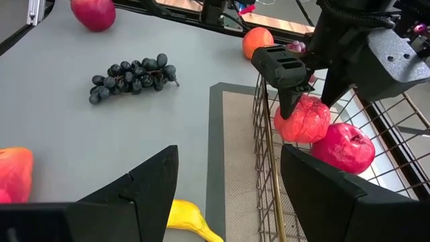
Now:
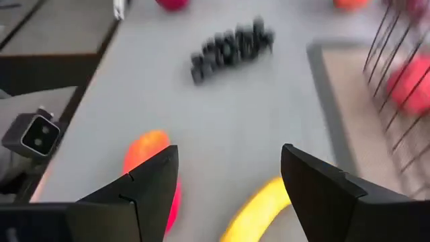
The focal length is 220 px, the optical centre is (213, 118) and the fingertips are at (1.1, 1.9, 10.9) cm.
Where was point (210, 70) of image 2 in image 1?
[107, 93]
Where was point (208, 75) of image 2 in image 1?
[106, 98]
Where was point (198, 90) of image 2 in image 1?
[90, 111]
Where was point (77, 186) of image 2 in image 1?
out of view
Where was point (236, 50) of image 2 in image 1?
[138, 78]
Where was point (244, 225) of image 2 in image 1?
out of view
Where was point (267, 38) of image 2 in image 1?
[166, 72]
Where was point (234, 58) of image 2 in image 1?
[133, 85]
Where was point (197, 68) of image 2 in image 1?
[96, 89]
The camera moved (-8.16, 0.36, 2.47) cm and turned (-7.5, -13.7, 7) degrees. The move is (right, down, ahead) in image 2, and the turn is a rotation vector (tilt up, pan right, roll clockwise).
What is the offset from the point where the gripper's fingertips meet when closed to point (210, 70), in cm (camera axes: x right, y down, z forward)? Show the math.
Same point in image 1: (107, 93)
Lens distortion: small
With the camera's turn undone = (107, 93) rotated by (7.5, 13.7, -7) degrees = (161, 76)
Shift in x = 161 - 210 = -49 px
Pixels from centre = 161 - 213 = -52 px
Depth = (focal length * move right - pixels from centre * move ahead) / shift = (220 * (-8.16) - (-52) * 2.47) / (-49) = (-1795.2 - (-128.44)) / (-49) = -1666.76 / (-49) = 34.0 cm
Right of the camera = (x - centre x) * depth / focal length = (210 - 213) * 34.0 / 220 = -0.5 cm
Down from the camera = (y - centre y) * depth / focal length = (70 - 118) * 34.0 / 220 = -7.4 cm
Offset = (right, down, depth) - fingertips = (-0.5, -7.4, 34.0) - (1.1, 1.9, 10.9) = (-1.6, -9.3, 23.1) cm
Between the fingers? no
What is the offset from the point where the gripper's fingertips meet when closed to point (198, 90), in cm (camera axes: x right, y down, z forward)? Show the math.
Same point in image 1: (90, 111)
Lens distortion: small
With the camera's turn undone = (90, 111) rotated by (7.5, 13.7, -7) degrees = (150, 95)
Shift in x = 150 - 198 = -48 px
Pixels from centre = 150 - 213 = -63 px
Depth = (focal length * move right - pixels from centre * move ahead) / shift = (220 * (-8.16) - (-63) * 2.47) / (-48) = (-1795.2 - (-155.61)) / (-48) = -1639.59 / (-48) = 34.2 cm
Right of the camera = (x - centre x) * depth / focal length = (198 - 213) * 34.2 / 220 = -2.3 cm
Down from the camera = (y - centre y) * depth / focal length = (90 - 118) * 34.2 / 220 = -4.4 cm
Offset = (right, down, depth) - fingertips = (-2.3, -4.4, 34.2) - (1.1, 1.9, 10.9) = (-3.4, -6.3, 23.3) cm
Between the fingers? no
